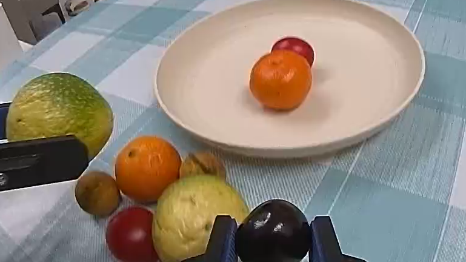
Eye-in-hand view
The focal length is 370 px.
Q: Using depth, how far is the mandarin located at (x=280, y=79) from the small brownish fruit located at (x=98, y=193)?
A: 138 mm.
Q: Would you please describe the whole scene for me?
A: A table covered with a blue and white checked cloth holds a round cream plate and a group of fruits. An orange citrus fruit and a small red item are on the plate, while more round fruits and what look like nuts in their shells sit in front of it. Dark gripper parts reach in from the edges of the photo.
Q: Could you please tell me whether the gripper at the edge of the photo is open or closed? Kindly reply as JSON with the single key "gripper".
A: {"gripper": "open"}
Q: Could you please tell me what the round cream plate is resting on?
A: The plate is resting on a blue and white checked tablecloth.
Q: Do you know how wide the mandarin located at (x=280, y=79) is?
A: 43 mm.
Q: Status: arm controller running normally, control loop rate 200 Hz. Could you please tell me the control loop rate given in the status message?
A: The control loop rate is 200 Hz.
